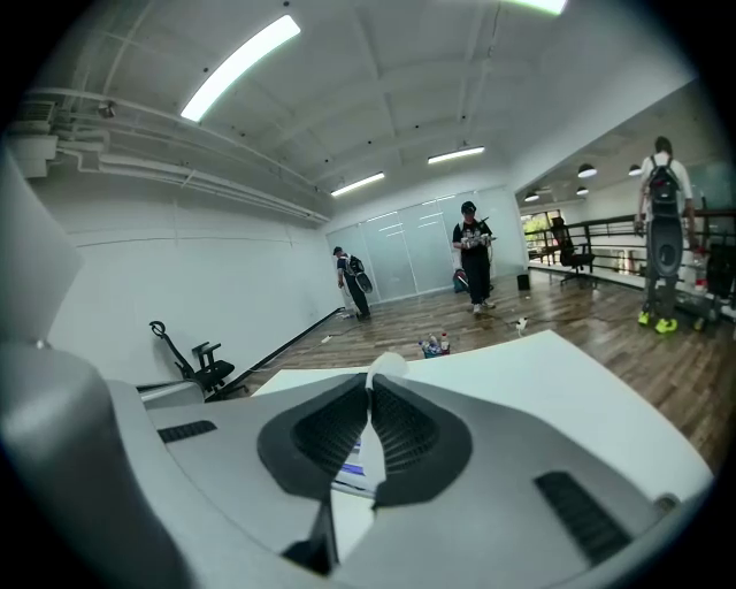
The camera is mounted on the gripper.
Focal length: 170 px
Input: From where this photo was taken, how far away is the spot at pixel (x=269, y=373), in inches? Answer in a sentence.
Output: The depth of the spot at pixel (x=269, y=373) is 84.0 inches.
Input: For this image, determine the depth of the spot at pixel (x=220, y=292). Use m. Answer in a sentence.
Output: The range from the camera to the spot at pixel (x=220, y=292) is 2.071 metres.
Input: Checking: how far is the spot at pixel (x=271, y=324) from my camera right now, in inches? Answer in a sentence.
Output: The spot at pixel (x=271, y=324) lies at roughly 111.6 inches from the camera.
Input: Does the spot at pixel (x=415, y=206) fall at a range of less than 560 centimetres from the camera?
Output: Yes
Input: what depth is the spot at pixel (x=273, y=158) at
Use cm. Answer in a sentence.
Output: The spot at pixel (x=273, y=158) has a depth from the camera of 274.4 centimetres.
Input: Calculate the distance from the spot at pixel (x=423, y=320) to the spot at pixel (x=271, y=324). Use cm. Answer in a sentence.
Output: Going straight from the spot at pixel (x=423, y=320) to the spot at pixel (x=271, y=324) covers 262.1 centimetres.
